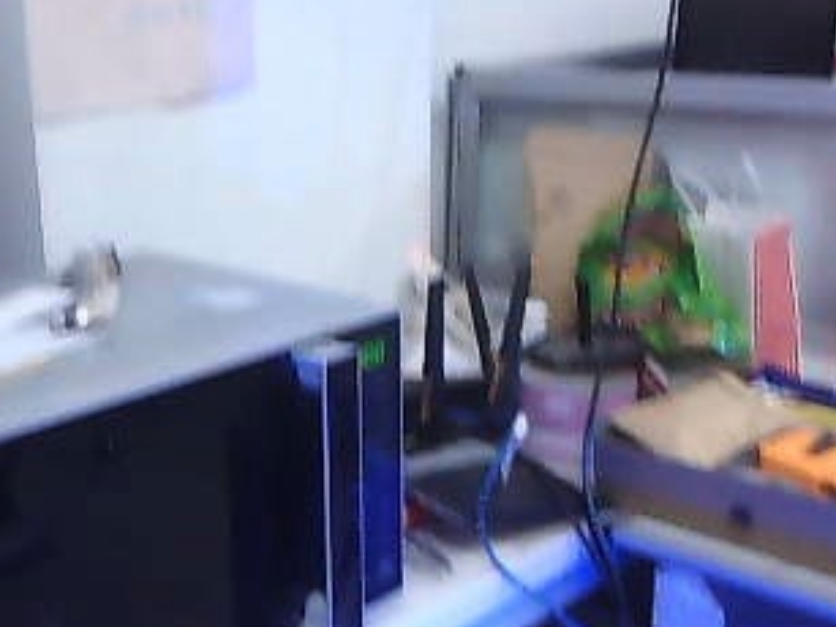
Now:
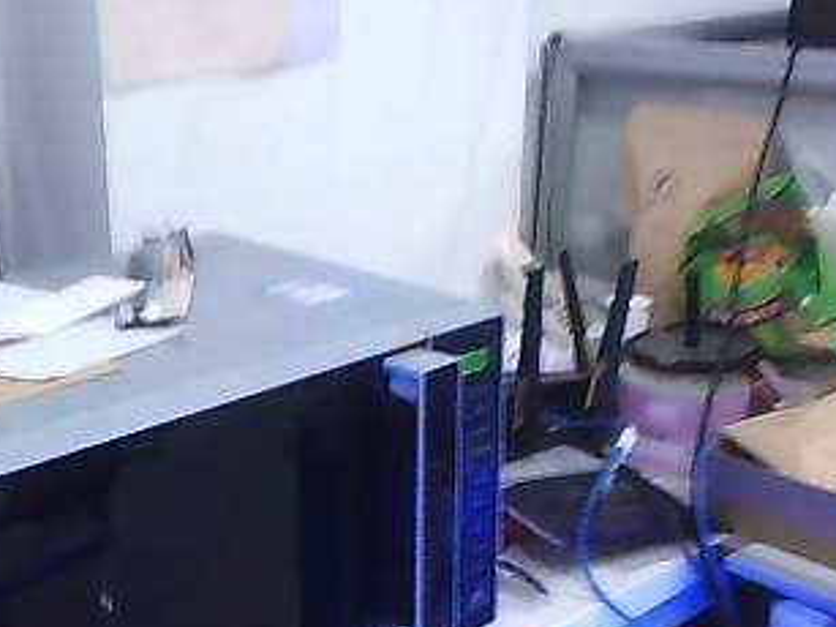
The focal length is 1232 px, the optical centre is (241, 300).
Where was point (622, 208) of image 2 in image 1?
[524, 225]
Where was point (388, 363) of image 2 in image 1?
[295, 357]
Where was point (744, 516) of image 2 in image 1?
[628, 494]
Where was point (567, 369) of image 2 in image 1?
[476, 373]
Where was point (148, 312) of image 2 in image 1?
[79, 316]
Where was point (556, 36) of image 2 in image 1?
[460, 68]
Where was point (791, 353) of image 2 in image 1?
[676, 351]
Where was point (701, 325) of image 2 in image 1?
[593, 328]
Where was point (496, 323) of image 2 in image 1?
[393, 318]
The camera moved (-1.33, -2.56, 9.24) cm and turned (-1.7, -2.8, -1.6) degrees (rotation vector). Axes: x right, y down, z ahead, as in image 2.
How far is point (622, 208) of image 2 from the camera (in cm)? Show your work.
Same point in image 1: (524, 225)
Lens distortion: small
With the camera's turn undone = (524, 225) rotated by (1.7, 2.8, 1.6) degrees = (591, 196)
Parallax in x = 591 - 622 = -31 px
Pixels from centre = 591 - 241 = 350 px
Depth = (focal length * move right - pixels from centre * move ahead) / parallax = (1232 * (-1.33) - 350 * 9.24) / (-31) = (-1638.56 - 3234) / (-31) = -4872.56 / (-31) = 157.2 cm
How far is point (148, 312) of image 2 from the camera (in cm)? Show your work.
Same point in image 1: (79, 316)
Lens distortion: small
With the camera's turn undone = (79, 316) rotated by (1.7, 2.8, 1.6) degrees = (140, 276)
Parallax in y = 276 - 312 = -36 px
Pixels from centre = 276 - 300 = -24 px
Depth = (focal length * move down - pixels from centre * move ahead) / parallax = (1232 * (-2.56) - (-24) * 9.24) / (-36) = (-3153.92 - (-221.76)) / (-36) = -2932.16 / (-36) = 81.4 cm
